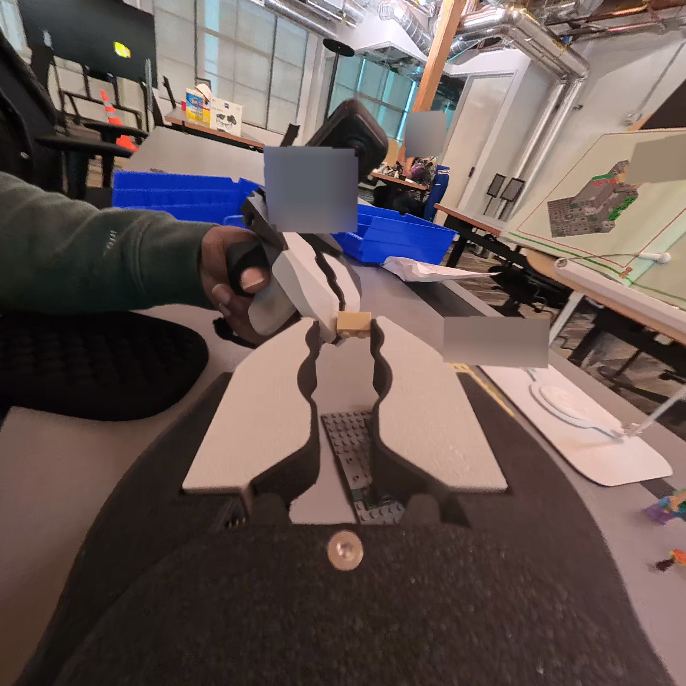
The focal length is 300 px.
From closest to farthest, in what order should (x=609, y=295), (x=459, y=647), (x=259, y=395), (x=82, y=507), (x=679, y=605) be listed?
(x=459, y=647) → (x=259, y=395) → (x=82, y=507) → (x=679, y=605) → (x=609, y=295)

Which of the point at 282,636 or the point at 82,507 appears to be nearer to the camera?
the point at 282,636

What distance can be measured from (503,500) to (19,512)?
25.7 centimetres

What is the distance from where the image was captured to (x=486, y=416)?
79 millimetres

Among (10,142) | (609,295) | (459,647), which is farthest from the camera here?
(10,142)

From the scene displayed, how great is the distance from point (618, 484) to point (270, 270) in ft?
1.351

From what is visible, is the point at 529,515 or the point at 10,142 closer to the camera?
the point at 529,515

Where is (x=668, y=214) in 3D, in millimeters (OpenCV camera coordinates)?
(351, -139, 320)

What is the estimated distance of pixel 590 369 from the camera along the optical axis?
2343 millimetres

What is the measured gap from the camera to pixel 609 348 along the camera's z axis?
206.3cm

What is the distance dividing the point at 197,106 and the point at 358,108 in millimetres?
3111

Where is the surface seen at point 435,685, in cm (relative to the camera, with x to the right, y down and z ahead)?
(1.1, 4.3, 3.8)

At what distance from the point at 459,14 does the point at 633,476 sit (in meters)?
5.278

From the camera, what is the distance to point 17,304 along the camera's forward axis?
0.860ft

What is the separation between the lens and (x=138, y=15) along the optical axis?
4.405m

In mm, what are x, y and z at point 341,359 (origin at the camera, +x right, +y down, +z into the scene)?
(-2, 20, 380)

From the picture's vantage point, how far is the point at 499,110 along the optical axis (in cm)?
446.4

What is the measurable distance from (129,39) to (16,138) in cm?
583.7

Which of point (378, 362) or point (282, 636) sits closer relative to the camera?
point (282, 636)

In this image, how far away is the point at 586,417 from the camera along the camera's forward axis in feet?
1.316

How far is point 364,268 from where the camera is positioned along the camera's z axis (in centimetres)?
69.8

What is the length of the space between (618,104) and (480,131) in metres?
1.703

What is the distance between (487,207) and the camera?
4.937 meters
